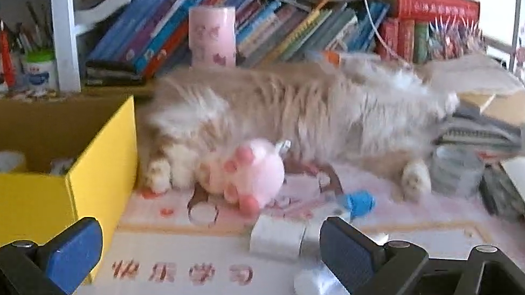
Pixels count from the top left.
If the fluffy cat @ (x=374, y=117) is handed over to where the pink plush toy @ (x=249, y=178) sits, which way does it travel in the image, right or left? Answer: left
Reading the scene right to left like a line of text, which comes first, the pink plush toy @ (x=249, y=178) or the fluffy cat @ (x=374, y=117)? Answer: the fluffy cat
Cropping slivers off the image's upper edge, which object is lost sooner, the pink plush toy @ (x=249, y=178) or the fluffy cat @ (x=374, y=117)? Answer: the fluffy cat
